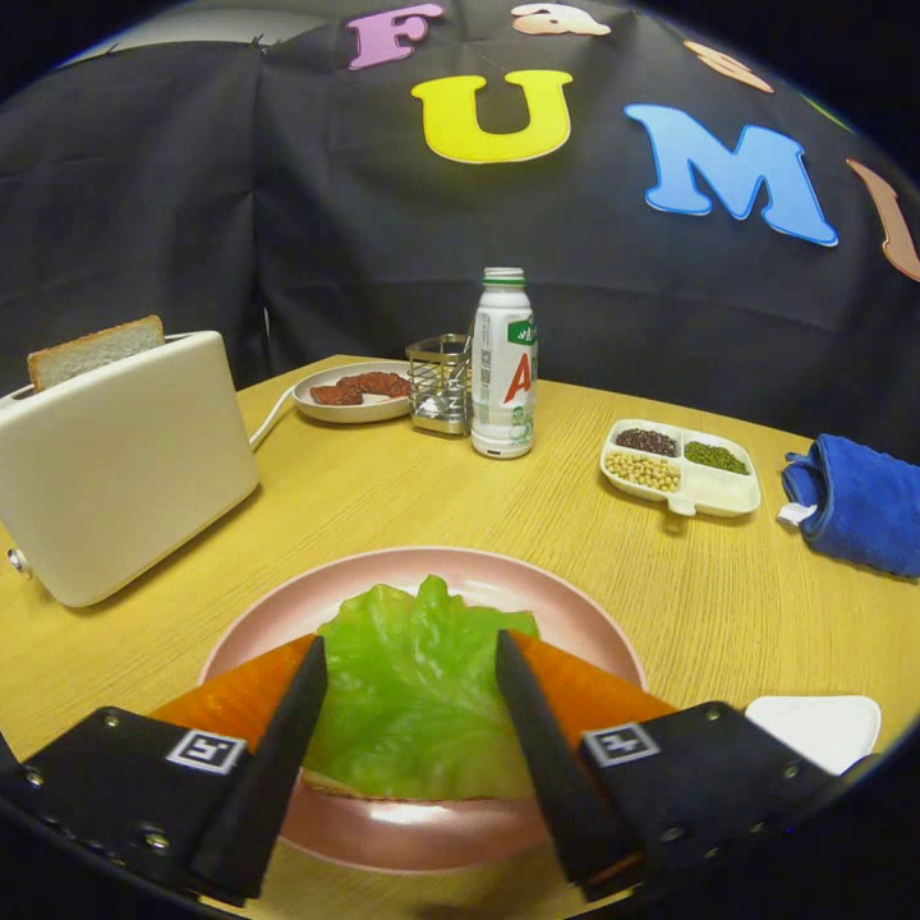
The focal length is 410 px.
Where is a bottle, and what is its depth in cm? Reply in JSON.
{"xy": [502, 363], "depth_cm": 34.9}
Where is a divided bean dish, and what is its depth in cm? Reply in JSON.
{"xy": [680, 468], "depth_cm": 32.0}
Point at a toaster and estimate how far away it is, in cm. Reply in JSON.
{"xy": [114, 468], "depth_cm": 21.5}
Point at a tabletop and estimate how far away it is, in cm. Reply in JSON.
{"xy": [377, 498], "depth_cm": 34.8}
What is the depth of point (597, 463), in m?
0.376
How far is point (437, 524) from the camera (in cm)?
31.2
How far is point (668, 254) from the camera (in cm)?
44.3
